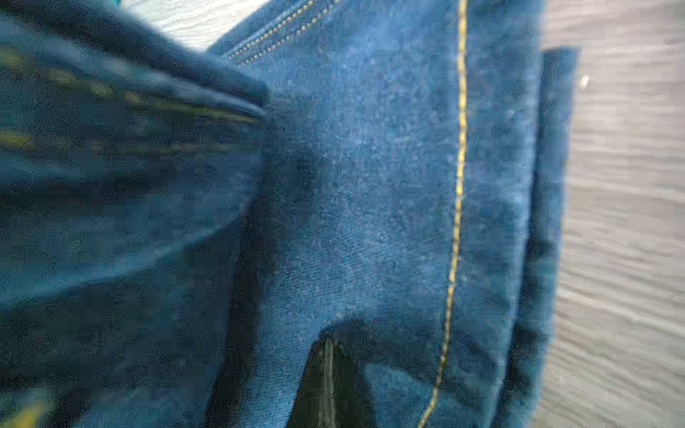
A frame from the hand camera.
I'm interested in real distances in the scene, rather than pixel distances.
Q: How far apart, point to point, are the spot at <568, 396> and the spot at <393, 214>? Tell me briefly.
A: Roughly 6.1 centimeters in a straight line.
Q: How far apart, point to point, are the spot at <415, 281> and the spot at <361, 352>? Tell me briefly.
A: Roughly 3.1 centimeters in a straight line.
Q: How far apart, point to point, are the spot at <543, 40> and the spot at <305, 221>? Tell me briefly.
A: Roughly 8.5 centimeters in a straight line.
Q: Where along the depth axis is the spot at <305, 221>, counting from the camera? Tell me briefly.
A: About 9.4 centimeters from the camera.
Q: Find the depth of the spot at <358, 144>. Tell me briefly.
A: Maybe 7.7 centimeters.
